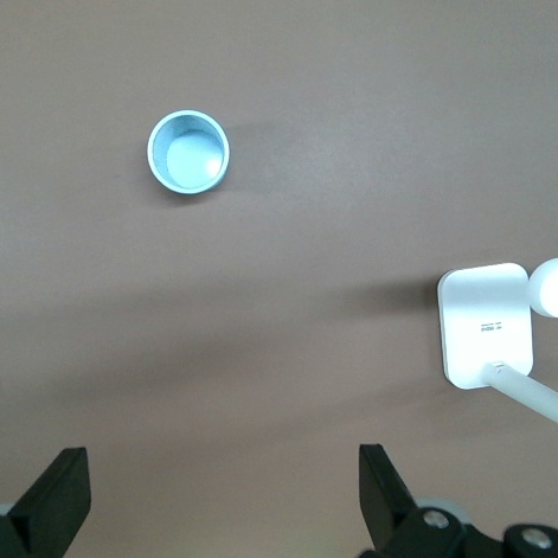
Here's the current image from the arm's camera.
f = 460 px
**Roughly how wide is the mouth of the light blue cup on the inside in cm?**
8

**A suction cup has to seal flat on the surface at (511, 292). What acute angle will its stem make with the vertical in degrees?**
3

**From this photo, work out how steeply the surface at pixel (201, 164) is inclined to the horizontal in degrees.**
2

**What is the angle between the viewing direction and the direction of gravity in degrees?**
8

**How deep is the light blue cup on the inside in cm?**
9

